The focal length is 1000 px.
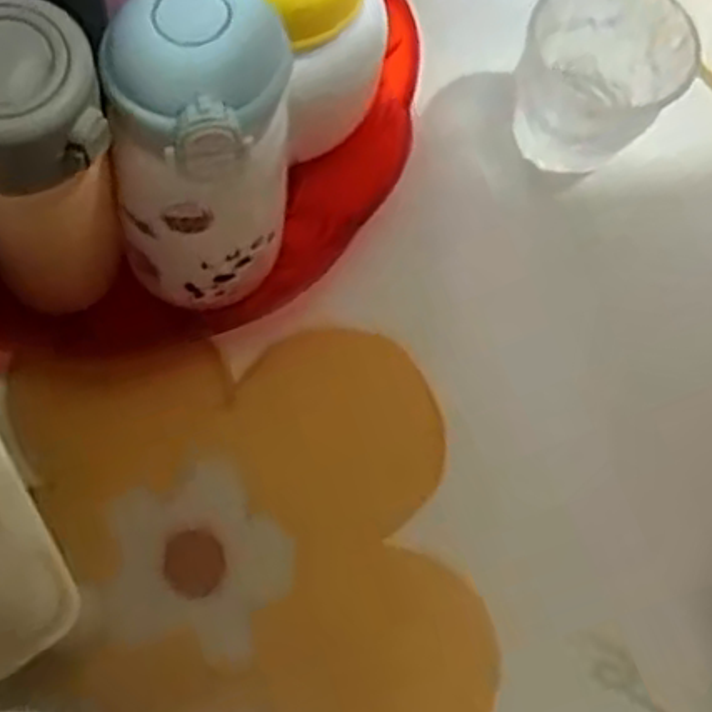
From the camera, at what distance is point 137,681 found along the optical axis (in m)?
0.449

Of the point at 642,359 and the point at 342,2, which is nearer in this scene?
the point at 342,2

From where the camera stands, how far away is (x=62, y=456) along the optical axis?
0.481m

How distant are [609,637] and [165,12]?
0.339 m

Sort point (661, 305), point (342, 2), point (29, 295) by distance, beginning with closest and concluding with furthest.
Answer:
point (342, 2) → point (29, 295) → point (661, 305)

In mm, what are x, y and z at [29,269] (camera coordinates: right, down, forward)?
(-162, -42, 478)

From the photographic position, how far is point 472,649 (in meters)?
0.482

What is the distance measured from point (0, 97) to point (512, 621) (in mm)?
327

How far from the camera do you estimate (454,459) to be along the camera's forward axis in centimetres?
51.3

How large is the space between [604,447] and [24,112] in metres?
0.327

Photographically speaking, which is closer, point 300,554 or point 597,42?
point 300,554

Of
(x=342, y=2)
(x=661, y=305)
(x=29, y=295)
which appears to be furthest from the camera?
(x=661, y=305)

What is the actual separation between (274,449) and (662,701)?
20.4 cm

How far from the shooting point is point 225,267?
1.495 feet

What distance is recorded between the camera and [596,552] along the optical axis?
0.499 metres

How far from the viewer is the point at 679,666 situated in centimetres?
48.0

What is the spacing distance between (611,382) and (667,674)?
0.442 feet

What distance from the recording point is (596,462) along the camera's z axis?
20.17 inches

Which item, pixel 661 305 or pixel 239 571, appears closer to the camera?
pixel 239 571

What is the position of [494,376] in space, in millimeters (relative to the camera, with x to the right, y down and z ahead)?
(70, 9, 530)

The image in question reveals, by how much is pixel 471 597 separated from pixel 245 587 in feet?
0.344

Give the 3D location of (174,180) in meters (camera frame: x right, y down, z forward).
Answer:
(-0.071, -0.068, 0.381)

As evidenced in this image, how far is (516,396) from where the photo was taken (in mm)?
526
